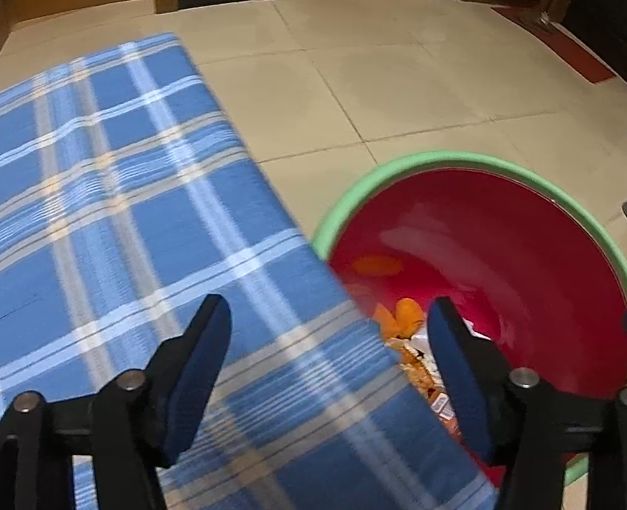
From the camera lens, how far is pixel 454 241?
0.354 metres

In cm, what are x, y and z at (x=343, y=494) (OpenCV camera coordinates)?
(1.1, 9.9, 13.9)

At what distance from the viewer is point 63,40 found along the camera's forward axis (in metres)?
1.194

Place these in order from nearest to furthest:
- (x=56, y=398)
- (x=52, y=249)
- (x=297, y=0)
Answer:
(x=56, y=398), (x=52, y=249), (x=297, y=0)

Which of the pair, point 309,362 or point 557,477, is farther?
point 309,362

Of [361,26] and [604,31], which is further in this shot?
[604,31]

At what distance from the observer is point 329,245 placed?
230mm

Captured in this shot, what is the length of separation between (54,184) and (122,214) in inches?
2.33

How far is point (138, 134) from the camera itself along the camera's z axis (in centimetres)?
22.7

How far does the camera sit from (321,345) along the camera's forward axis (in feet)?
0.566

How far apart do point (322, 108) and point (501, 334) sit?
34.88 inches

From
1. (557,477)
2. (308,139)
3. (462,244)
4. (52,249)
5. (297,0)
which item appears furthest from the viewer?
(297,0)

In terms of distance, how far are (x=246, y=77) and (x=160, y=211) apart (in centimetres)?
109.3

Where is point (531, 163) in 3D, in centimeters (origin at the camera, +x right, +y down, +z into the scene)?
(69.6, -27.5, 108.2)

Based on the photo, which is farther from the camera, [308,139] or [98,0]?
[98,0]

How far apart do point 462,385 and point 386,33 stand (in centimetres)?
162.3

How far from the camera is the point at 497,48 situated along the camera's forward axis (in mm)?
1478

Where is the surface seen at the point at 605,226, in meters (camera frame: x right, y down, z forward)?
(0.914, -0.058, 0.978)

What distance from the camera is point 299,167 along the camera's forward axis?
97.0 centimetres

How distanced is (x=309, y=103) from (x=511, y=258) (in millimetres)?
917

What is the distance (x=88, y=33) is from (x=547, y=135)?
6.119 feet

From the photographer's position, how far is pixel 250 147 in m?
0.989

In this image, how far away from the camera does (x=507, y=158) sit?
3.540 feet
